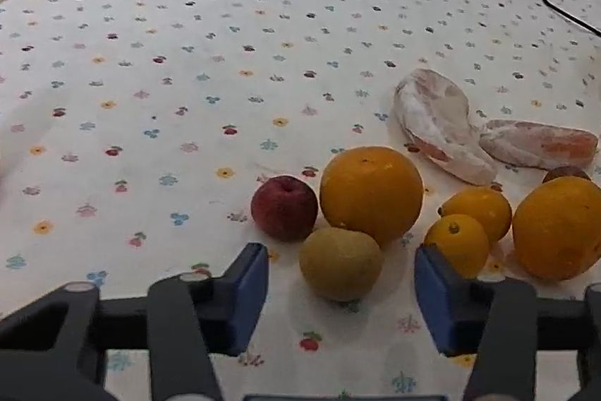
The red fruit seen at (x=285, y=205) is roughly 25 mm across.
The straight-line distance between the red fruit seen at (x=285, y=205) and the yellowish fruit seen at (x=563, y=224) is 105 mm.
